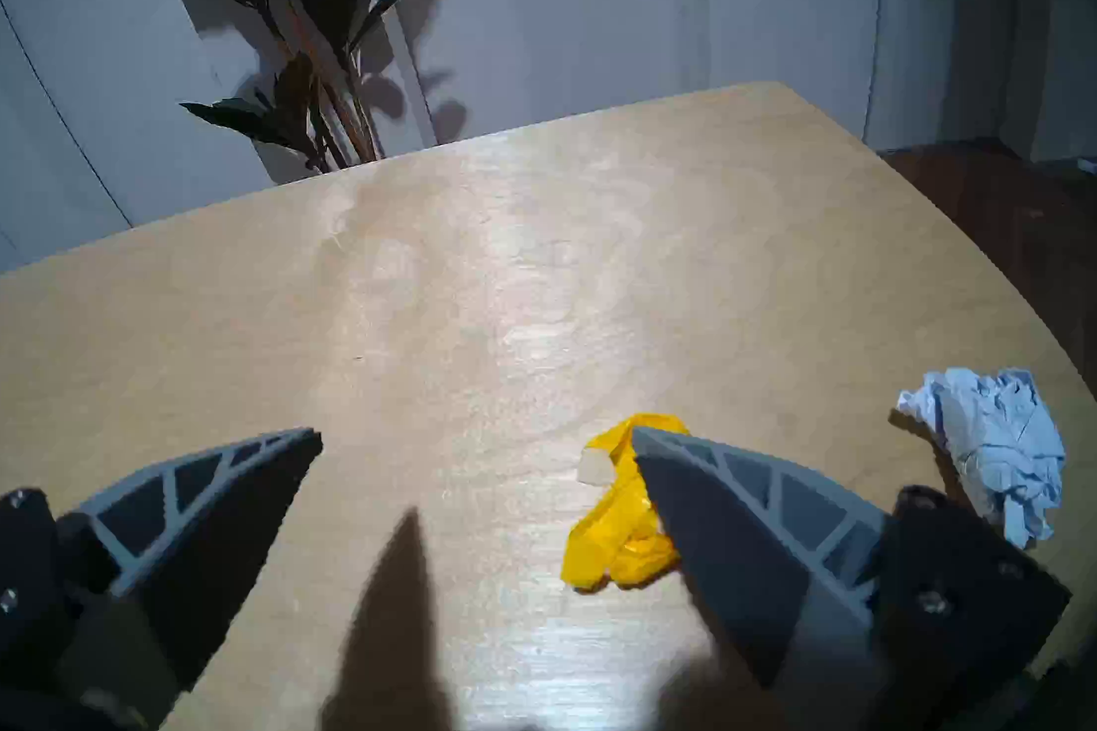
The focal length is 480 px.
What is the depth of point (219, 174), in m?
1.624
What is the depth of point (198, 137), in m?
1.532
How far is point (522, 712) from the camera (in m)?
0.106
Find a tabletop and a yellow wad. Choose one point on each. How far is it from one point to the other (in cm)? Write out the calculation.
Tabletop: at (475, 292), depth ≈ 23.4 cm
Yellow wad: at (620, 526), depth ≈ 11.6 cm
Gap across the image ≈ 7.1 cm
Depth gap = 23.4 − 11.6 = 11.8 cm
Distance = √(gap across the image² + depth gap²) = √(7.1² + 11.8²) = 13.8 cm
